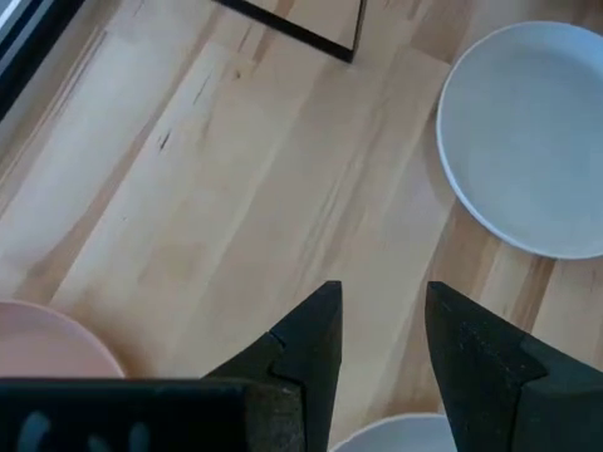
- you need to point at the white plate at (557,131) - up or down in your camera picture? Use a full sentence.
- To point right at the white plate, the image-frame shift for the gripper is up.
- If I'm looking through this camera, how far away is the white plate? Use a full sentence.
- Looking through the camera, the white plate is about 32.4 centimeters away.
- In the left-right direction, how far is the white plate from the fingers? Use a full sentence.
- The TCP must translate sideways to align with the white plate, by 15.3 centimeters right.
